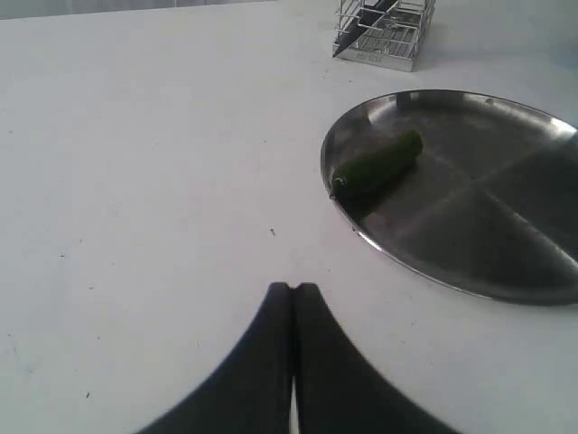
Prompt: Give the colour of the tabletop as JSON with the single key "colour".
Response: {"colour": "white"}

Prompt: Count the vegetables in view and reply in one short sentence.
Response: There is one vegetable.

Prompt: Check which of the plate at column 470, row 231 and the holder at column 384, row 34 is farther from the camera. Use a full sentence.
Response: As for the plate at column 470, row 231 and the holder at column 384, row 34, the farther away is the holder.

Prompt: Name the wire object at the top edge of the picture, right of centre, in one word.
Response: Rack

